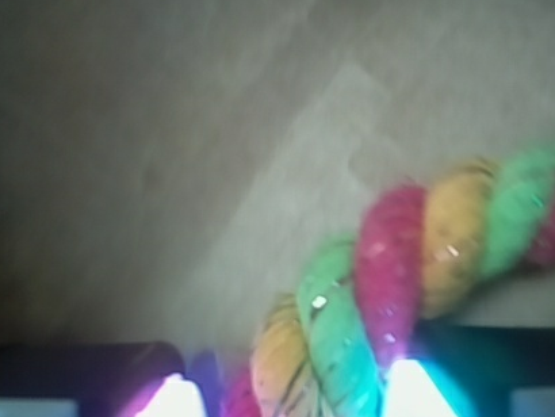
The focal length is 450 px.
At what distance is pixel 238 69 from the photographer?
7.7 cm

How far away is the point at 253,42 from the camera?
0.078 m

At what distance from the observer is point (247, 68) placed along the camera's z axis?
0.077 meters

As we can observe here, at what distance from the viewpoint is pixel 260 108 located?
0.076m

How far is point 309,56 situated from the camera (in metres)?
0.078

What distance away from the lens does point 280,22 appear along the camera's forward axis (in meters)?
0.078

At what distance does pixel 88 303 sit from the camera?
2.76 inches

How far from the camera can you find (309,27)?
78 mm

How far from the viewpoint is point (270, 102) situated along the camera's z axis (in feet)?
0.251
